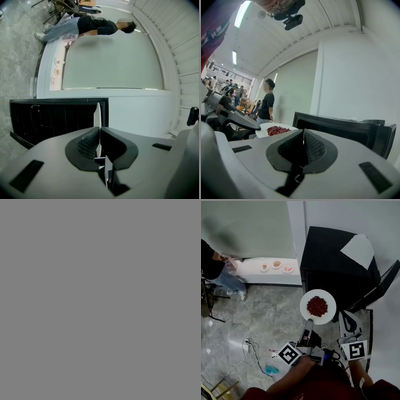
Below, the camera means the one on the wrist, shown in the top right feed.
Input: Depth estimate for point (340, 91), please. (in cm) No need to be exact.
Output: Depth: 51 centimeters.
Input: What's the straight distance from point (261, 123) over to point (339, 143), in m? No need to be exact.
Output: About 1.37 meters, straight-line.
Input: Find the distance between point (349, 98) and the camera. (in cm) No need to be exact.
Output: The camera is 45 centimeters from point (349, 98).
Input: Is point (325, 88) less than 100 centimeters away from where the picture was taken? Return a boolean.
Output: True
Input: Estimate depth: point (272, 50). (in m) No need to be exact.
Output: Its depth is about 1.88 meters.
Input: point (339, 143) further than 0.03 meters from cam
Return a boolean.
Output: True
